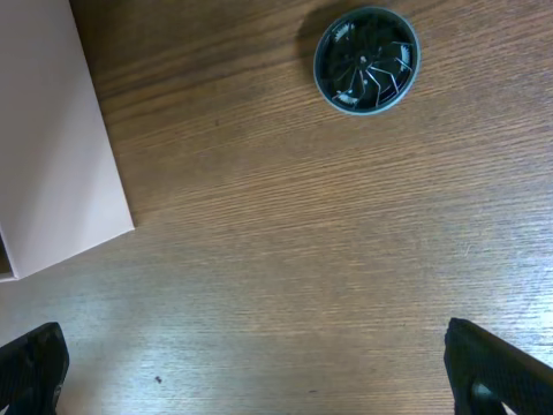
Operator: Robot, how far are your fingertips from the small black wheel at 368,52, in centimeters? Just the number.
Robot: 15.7
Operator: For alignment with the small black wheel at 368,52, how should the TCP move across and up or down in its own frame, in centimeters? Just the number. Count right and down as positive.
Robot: [6.0, -6.4]
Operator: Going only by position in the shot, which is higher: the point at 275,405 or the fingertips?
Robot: the fingertips
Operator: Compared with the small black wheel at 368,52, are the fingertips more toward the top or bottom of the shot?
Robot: bottom
